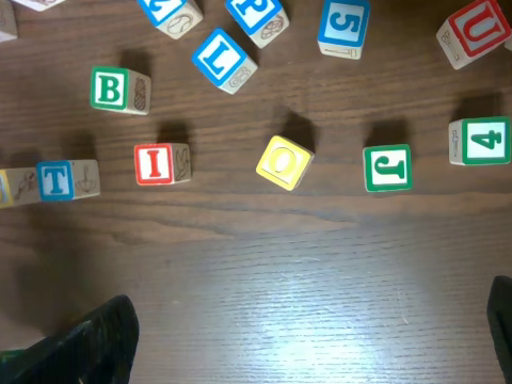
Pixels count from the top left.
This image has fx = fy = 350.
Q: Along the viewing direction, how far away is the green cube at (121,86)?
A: approx. 0.250 m
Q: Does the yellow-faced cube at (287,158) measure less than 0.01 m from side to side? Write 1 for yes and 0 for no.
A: 0
